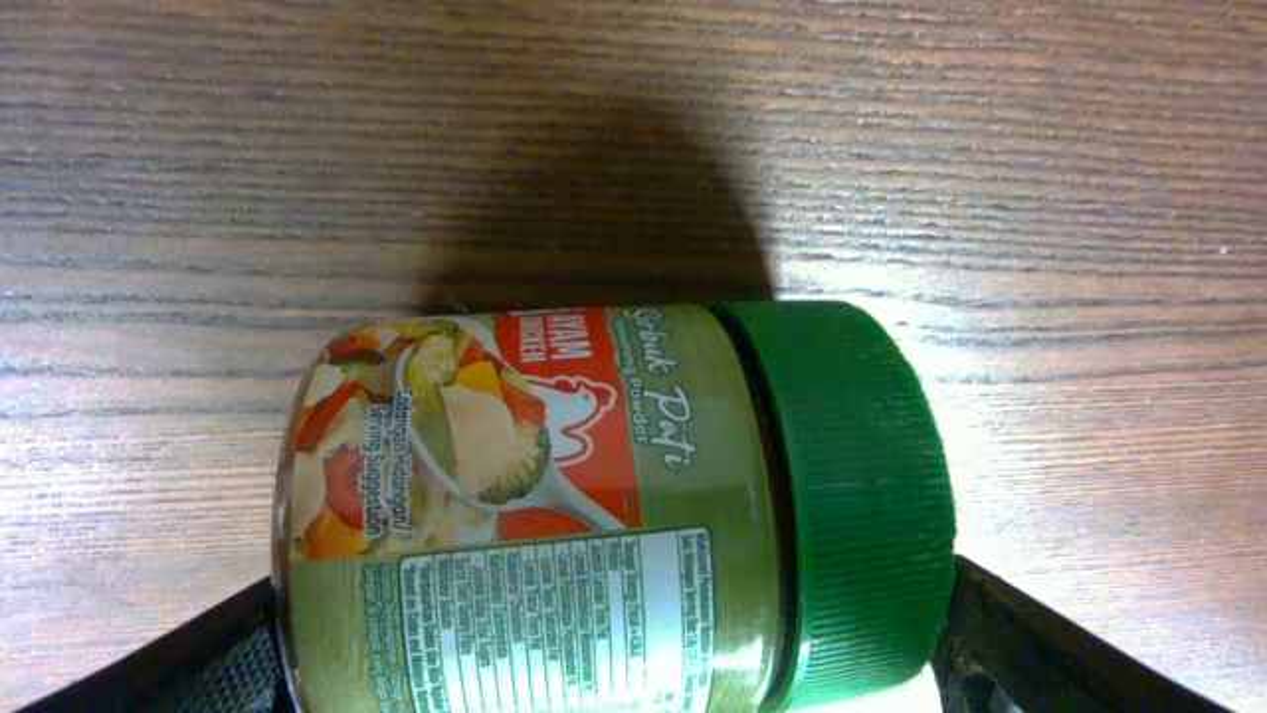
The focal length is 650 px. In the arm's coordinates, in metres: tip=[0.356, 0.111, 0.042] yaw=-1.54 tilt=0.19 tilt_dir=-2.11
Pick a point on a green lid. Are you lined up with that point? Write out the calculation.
Green lid: pixel (874, 506)
Going straight down, the gripper lands at: (591, 402)
Offset right in the picture ≈ 0.030 m
Offset up in the picture ≈ 0.021 m (as if seen from straight overhead; perspective puts the point's pixel below the landing spot)
Picture right, in the arm's axes = (cos(yaw), sin(yaw)) = (cos(-1.54), sin(-1.54)) = (0.031, -1.000)
Picture up, in the arm's axes = (-sin(yaw), cos(yaw)) = (1.000, 0.031)
Move = offset right × picture right + offset up × picture up = 0.030 × (0.031, -1.000) + 0.021 × (1.000, 0.031) = (0.022, -0.029) m
Target = tip + move = (0.356, 0.111) + (0.022, -0.029) = (0.378, 0.082) m
Distance to move = √(0.022² + (-0.029)²) = 0.036 m
Lined up (within 0.02 m)? 0.036 ≥ 0.02, so no
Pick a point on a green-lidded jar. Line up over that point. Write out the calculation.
Green-lidded jar: pixel (614, 517)
Going straight down, the gripper lands at: (591, 402)
Offset right in the picture ≈ -0.003 m
Offset up in the picture ≈ 0.024 m (as if seen from straight overhead; perspective puts the point's pixel below the landing spot)
Picture right, in the arm's axes = (cos(yaw), sin(yaw)) = (cos(-1.54), sin(-1.54)) = (0.031, -1.000)
Picture up, in the arm's axes = (-sin(yaw), cos(yaw)) = (1.000, 0.031)
Move = offset right × picture right + offset up × picture up = -0.003 × (0.031, -1.000) + 0.024 × (1.000, 0.031) = (0.024, 0.004) m
Target = tip + move = (0.356, 0.111) + (0.024, 0.004) = (0.380, 0.115) m
Distance to move = √(0.024² + 0.004²) = 0.024 m
Lined up already (within 0.02 m)? 0.024 ≥ 0.02, so no
